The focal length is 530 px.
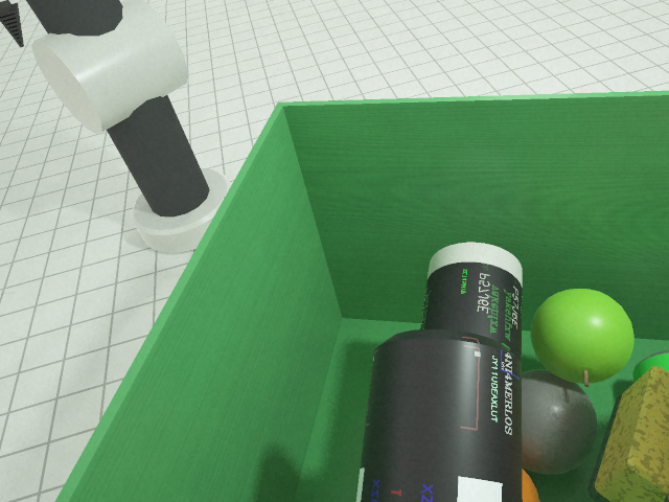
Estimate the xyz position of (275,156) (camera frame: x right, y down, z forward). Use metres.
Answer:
(-0.035, -0.057, 0.320)

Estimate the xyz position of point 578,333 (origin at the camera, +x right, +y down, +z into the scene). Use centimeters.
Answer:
(14.4, 4.8, 30.3)

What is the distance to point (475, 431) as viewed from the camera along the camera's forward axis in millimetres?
196

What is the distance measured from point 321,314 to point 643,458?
242 mm

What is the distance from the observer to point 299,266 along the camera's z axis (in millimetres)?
367

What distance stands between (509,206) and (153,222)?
0.388 metres

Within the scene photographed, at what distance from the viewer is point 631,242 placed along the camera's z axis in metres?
0.341

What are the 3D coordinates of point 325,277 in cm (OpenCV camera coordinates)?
(-0.7, 2.2, 42.6)

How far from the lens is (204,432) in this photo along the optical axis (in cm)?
25.2

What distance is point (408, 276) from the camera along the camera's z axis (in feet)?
1.368

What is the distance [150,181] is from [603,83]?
57.7 cm

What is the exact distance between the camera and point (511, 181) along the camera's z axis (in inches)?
12.92

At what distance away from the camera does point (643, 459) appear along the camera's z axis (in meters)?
0.239

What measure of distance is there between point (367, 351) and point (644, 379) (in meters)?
0.220

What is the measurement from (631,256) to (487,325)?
0.140 metres

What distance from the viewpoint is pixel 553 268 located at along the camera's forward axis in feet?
1.227

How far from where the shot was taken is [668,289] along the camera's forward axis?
0.363m

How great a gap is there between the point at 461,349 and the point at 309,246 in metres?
0.195
